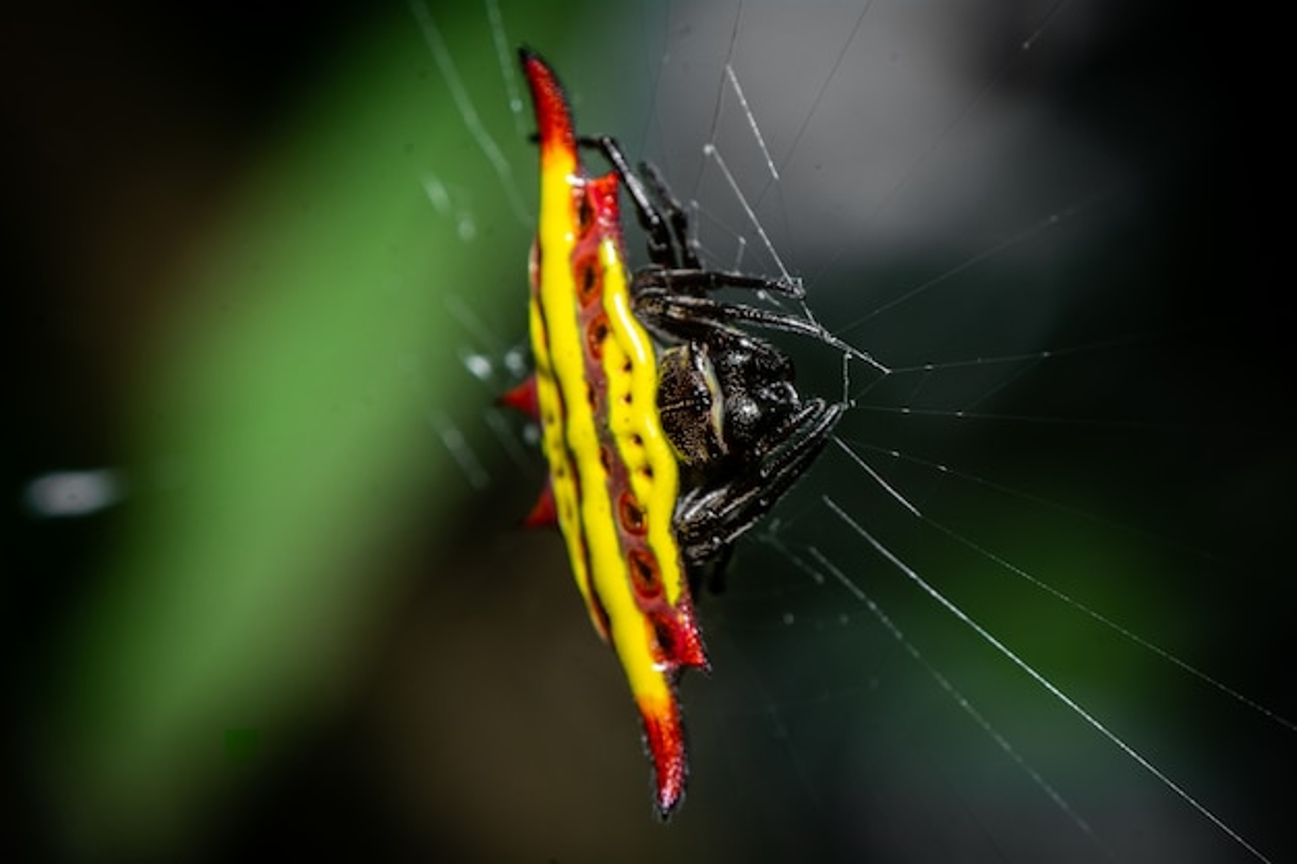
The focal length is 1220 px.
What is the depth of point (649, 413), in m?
0.02
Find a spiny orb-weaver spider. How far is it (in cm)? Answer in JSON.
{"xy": [653, 415], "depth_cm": 2.0}
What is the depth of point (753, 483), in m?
0.02
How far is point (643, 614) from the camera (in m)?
0.02
